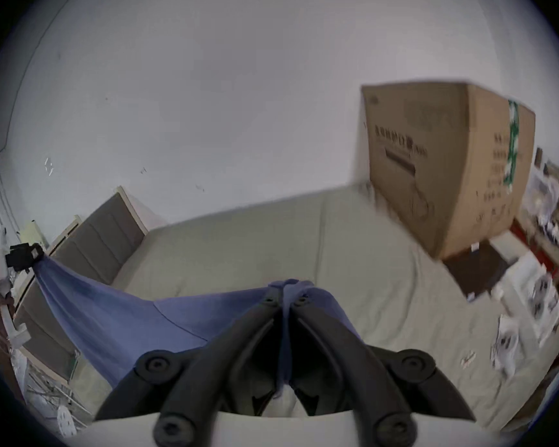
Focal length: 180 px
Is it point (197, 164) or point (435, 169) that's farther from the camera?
Point (197, 164).
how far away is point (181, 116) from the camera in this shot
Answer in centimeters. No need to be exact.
72 cm.
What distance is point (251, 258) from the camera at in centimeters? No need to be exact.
66 cm.
